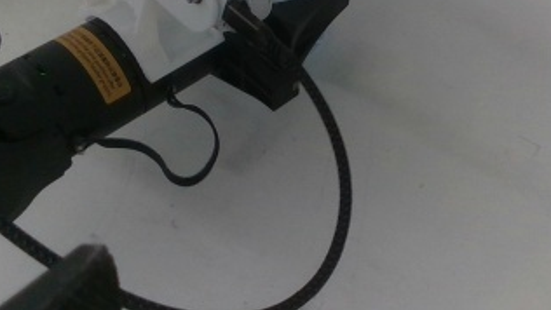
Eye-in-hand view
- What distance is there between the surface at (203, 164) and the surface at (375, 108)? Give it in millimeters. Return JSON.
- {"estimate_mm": 112}
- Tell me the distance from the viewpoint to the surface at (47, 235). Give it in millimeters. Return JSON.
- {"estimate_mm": 473}
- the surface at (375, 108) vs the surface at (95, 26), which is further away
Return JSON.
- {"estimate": "surface at (375, 108)"}
